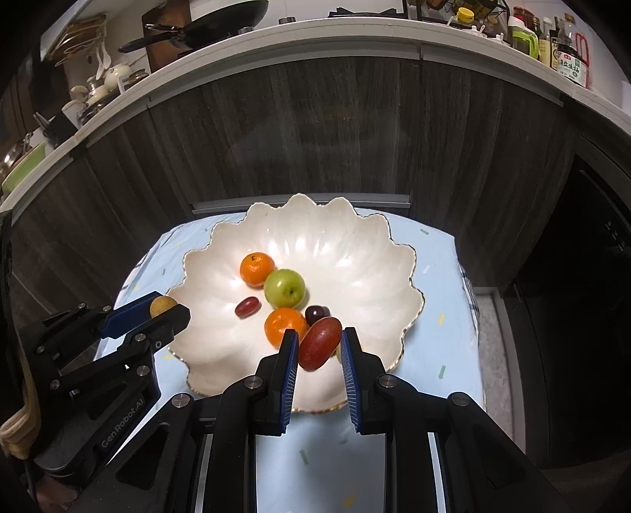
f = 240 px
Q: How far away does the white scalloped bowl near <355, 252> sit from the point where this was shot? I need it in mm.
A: 318
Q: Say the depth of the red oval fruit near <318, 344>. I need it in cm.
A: 11.7
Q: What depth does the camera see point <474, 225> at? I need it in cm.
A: 54.1
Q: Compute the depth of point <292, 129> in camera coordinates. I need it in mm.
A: 433
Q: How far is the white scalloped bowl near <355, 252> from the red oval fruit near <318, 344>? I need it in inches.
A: 8.5
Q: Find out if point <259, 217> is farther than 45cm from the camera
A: No.
